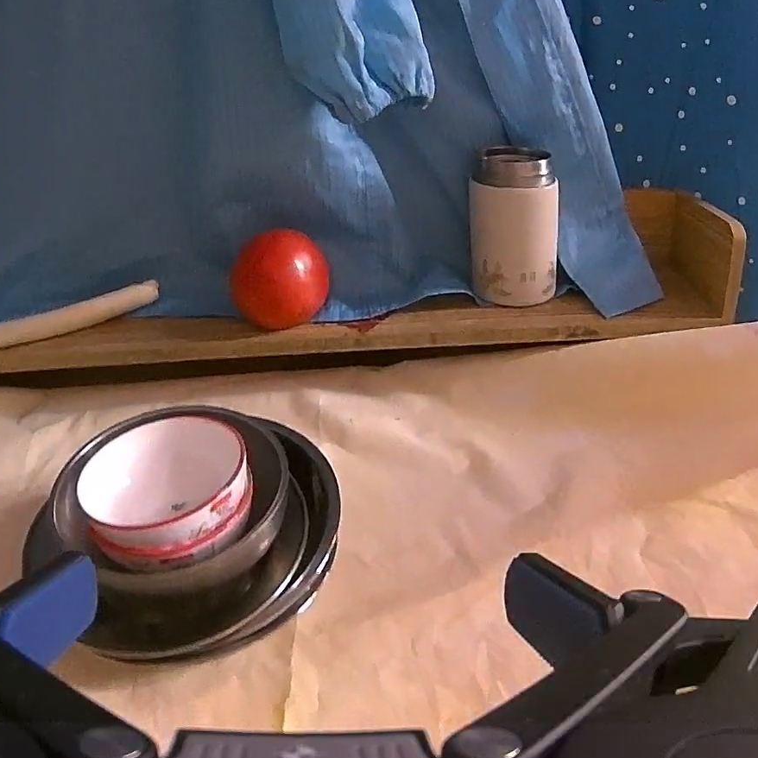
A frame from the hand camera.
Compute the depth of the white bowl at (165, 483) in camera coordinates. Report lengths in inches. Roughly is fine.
I'd say 12 inches.

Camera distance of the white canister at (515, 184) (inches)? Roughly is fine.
It's 15 inches away.

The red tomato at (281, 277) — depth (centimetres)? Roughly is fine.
It's 41 centimetres away.

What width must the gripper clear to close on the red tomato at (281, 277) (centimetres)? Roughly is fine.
7 centimetres, roughly.

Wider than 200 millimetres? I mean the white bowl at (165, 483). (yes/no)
No.

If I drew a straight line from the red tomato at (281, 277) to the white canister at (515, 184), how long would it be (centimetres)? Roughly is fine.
They're about 17 centimetres apart.

